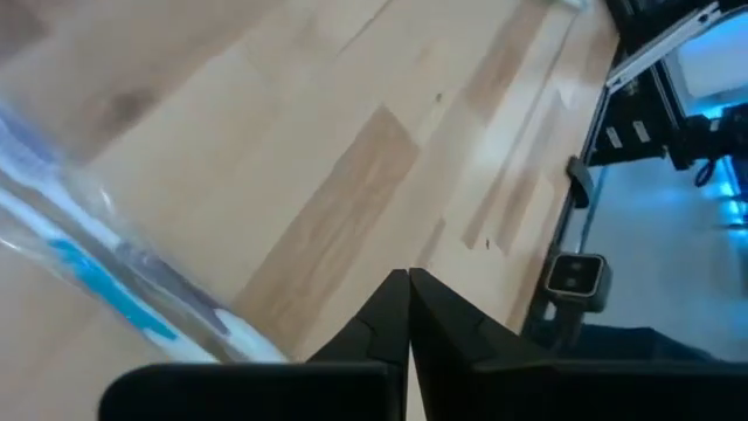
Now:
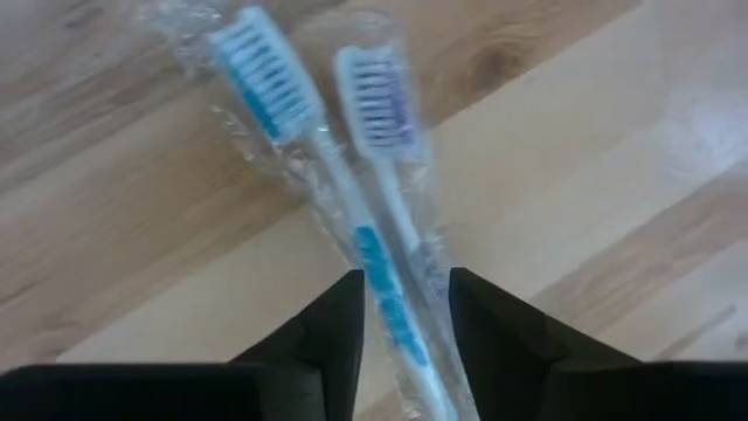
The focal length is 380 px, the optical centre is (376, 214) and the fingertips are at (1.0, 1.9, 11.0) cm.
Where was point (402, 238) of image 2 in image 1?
[99, 239]
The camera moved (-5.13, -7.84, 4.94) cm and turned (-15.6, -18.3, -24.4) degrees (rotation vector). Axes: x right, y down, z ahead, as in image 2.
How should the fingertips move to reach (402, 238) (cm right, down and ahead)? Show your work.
In image 1: (99, 239)
Lens distortion: small
Without the rotation = (99, 239) rotated by (15.6, 18.3, 24.4) degrees = (275, 59)
Disparity in y = 59 - 238 = -179 px
Pixels from centre = 59 - 214 = -155 px
Depth = (focal length * move down - pixels from centre * move ahead) / disparity = (380 * (-7.84) - (-155) * 4.94) / (-179) = (-2979.2 - (-765.7)) / (-179) = -2213.5 / (-179) = 12.4 cm
Right of the camera = (x - centre x) * depth / focal length = (402 - 376) * 12.4 / 380 = 0.8 cm
Down from the camera = (y - centre y) * depth / focal length = (238 - 214) * 12.4 / 380 = 0.8 cm
Offset = (right, down, depth) - fingertips = (0.8, 0.8, 12.4) - (1.0, 1.9, 11.0) = (-0.2, -1.1, 1.4) cm
Between the fingers? no
